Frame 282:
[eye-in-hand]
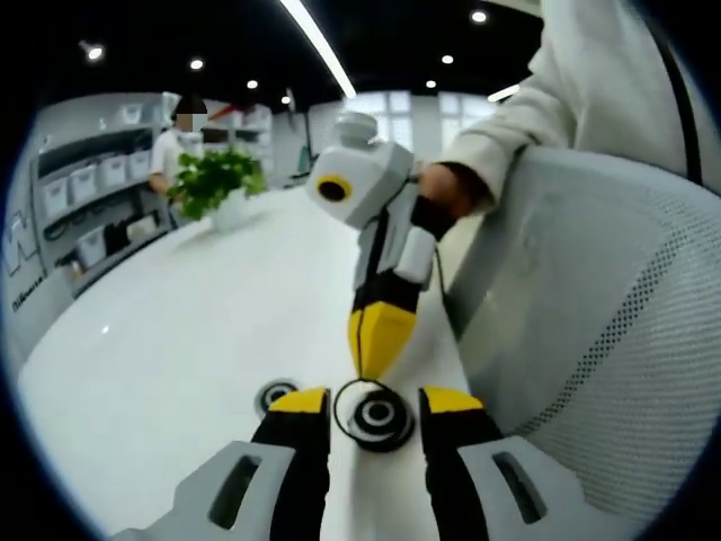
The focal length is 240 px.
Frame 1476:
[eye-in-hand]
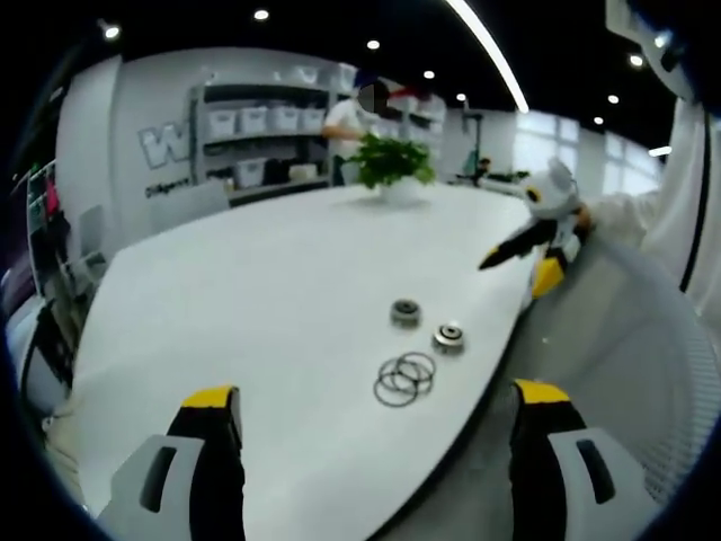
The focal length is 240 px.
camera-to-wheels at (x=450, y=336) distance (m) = 0.26
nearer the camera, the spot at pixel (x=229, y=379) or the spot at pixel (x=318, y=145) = spot at pixel (x=229, y=379)
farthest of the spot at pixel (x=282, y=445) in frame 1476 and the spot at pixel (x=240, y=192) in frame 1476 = spot at pixel (x=240, y=192) in frame 1476
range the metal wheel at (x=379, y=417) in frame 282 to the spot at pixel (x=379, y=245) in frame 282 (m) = 0.13
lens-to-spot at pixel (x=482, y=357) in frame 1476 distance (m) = 0.25
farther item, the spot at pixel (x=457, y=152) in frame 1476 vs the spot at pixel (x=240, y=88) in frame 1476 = spot at pixel (x=457, y=152) in frame 1476
